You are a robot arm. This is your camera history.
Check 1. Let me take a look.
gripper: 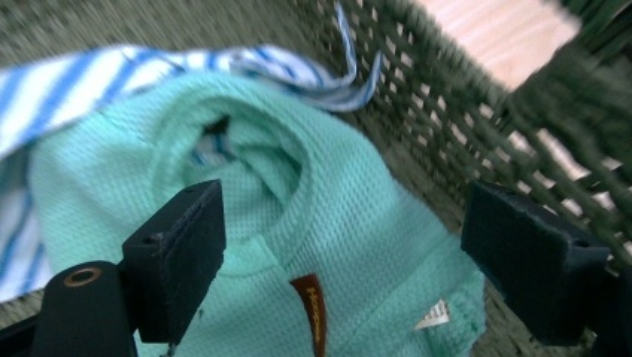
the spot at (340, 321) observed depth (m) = 0.122
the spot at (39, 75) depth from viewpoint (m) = 0.106
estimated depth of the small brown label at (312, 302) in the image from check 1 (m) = 0.122
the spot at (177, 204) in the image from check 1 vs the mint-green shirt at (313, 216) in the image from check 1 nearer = spot at (177, 204) in the image from check 1
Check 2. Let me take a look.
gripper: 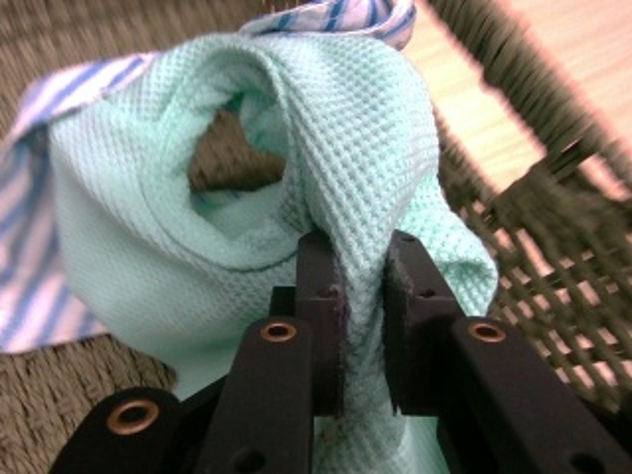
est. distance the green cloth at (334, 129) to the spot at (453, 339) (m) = 0.052
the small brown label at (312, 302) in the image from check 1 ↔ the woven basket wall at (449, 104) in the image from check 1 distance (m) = 0.090
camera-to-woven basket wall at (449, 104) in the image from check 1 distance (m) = 0.119
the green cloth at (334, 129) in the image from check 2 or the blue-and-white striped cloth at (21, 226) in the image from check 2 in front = green cloth
